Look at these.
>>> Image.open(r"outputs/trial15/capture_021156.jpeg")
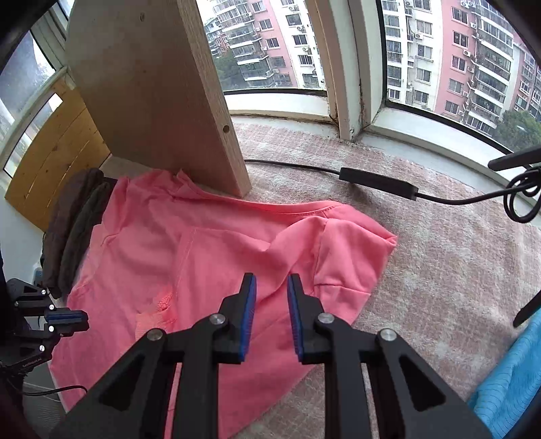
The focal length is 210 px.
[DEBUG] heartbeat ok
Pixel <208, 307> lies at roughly 15.8cm from the camera.
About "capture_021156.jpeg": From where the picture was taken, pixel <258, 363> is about 12.7cm away.
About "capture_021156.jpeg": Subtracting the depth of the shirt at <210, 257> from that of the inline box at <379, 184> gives -2.7cm.
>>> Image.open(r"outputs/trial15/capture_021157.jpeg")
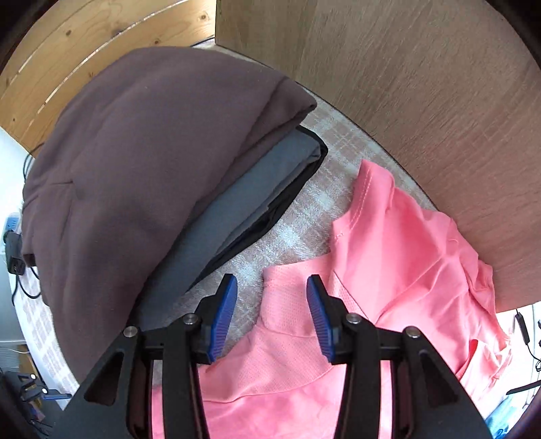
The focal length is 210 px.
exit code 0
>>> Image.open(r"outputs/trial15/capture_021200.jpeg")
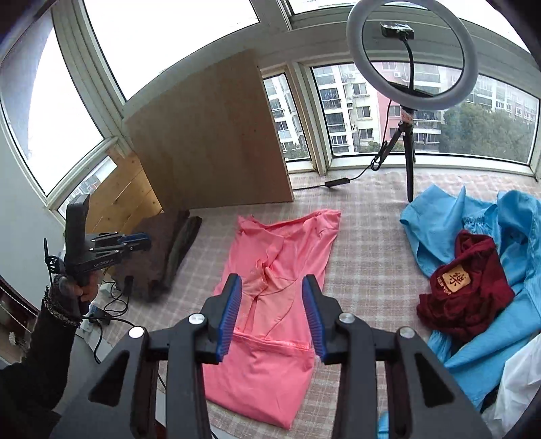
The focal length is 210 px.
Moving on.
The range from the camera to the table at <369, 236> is 40.7cm.
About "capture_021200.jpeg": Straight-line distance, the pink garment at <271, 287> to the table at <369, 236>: 22.9cm.
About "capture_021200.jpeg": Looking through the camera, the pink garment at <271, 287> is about 39.0cm away.
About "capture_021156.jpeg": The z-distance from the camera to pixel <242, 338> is 7.2cm.
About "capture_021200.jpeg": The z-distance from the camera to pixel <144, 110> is 51.4cm.
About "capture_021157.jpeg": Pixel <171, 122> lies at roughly 9.9cm from the camera.
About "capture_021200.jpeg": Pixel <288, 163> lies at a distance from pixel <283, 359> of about 54.6cm.
